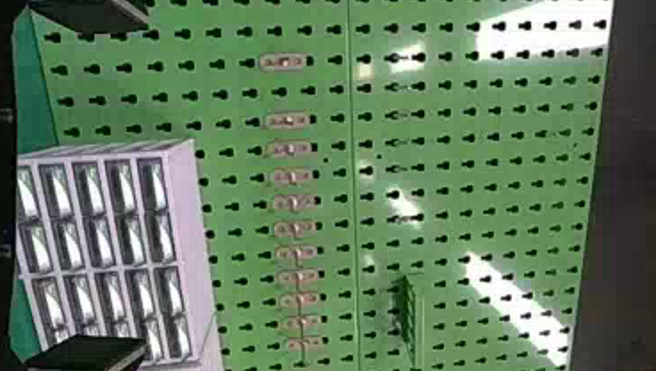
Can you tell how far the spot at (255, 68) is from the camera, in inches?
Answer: 25.5 in
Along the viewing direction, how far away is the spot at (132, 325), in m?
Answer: 0.569 m
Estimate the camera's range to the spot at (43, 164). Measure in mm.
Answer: 508 mm
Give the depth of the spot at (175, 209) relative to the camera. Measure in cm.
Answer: 54.1 cm
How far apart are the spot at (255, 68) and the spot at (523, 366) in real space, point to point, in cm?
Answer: 85.3 cm
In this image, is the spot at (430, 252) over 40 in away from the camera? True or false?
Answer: false
